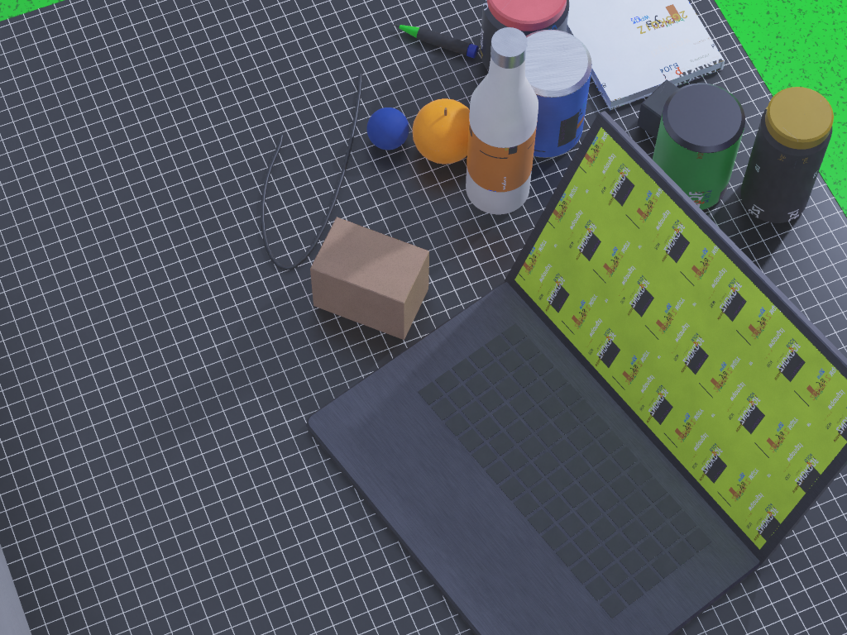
> How long would a straight line from pixel 735,450 to the can at 700,140 be?
0.9 ft
> 3 ft — is the laptop at 600,417 closer than that to the camera? (Y/N)
N
> In terms of distance to the camera, which is greater: the box at 370,278 or pixel 762,56?
pixel 762,56
> Am I right that the ball at 388,128 is closer to the camera than pixel 739,35, or not? (Y/N)
Y
